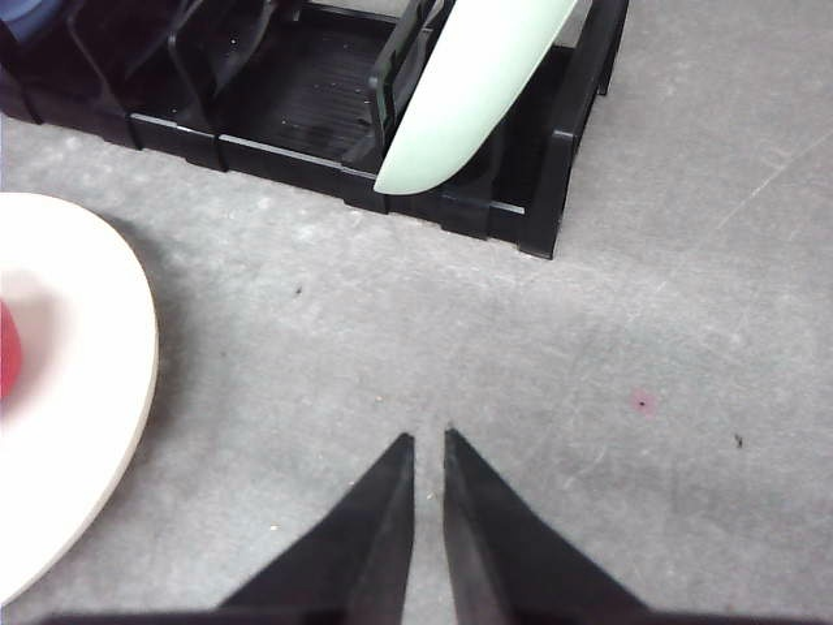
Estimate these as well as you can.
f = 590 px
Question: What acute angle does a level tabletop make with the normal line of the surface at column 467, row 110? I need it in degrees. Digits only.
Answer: 7

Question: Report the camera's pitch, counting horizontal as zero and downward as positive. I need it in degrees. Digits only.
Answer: 63

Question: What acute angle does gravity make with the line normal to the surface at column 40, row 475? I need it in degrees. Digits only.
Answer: 9

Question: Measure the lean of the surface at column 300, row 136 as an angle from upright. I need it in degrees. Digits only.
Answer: 86

